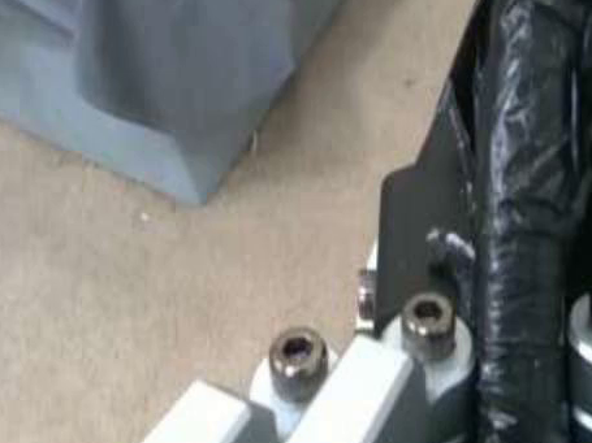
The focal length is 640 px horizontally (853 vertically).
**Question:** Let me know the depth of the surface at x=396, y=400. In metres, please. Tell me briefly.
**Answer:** 0.085 metres or so.

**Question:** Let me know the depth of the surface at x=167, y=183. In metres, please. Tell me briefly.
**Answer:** 0.682 metres or so.

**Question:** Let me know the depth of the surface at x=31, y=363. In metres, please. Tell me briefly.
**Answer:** 0.639 metres or so.

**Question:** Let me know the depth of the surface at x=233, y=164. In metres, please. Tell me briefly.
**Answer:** 0.702 metres or so.

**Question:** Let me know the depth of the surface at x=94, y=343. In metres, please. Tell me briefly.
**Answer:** 0.632 metres or so.

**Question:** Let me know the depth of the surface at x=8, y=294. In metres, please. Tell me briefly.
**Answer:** 0.690 metres or so.

